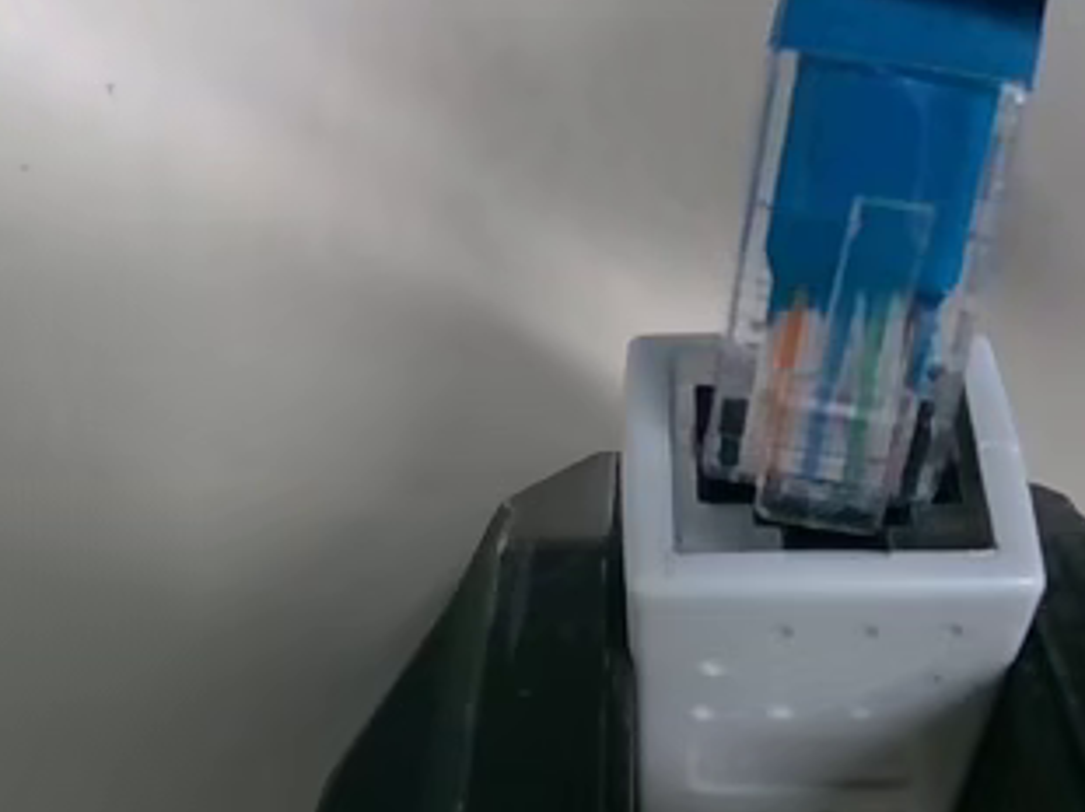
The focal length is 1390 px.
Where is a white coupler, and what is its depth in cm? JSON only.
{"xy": [820, 631], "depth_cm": 7.0}
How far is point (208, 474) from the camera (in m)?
0.100
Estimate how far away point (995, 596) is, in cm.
7.0
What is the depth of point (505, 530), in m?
0.079
